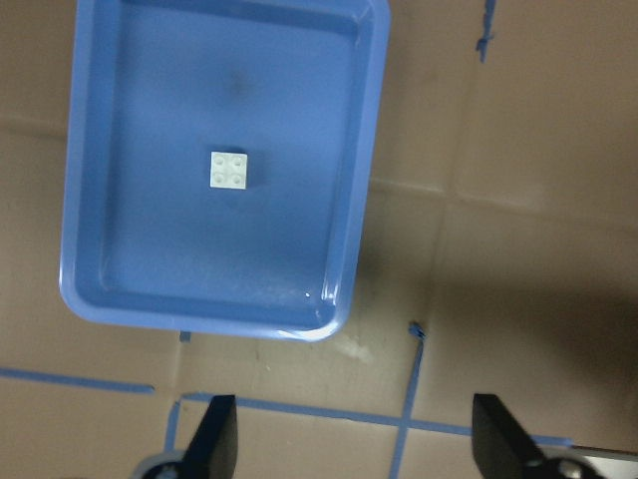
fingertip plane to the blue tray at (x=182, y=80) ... 0.289 m
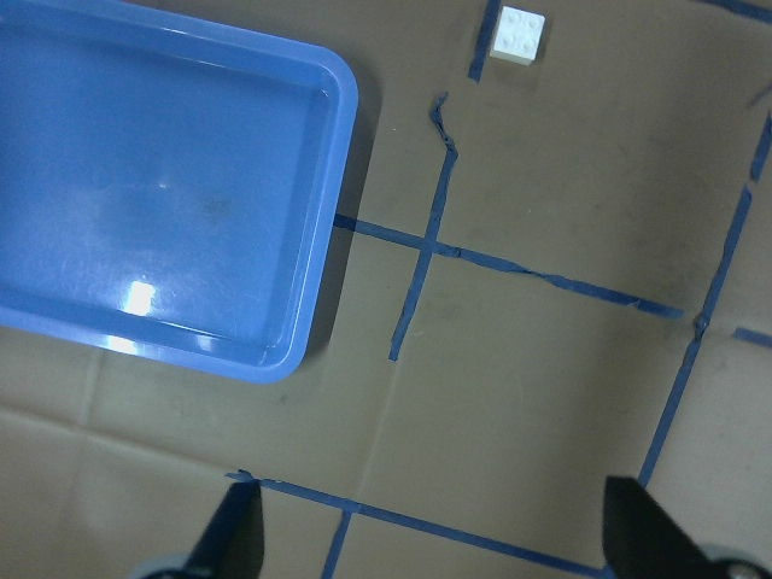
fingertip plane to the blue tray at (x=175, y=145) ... 0.314 m
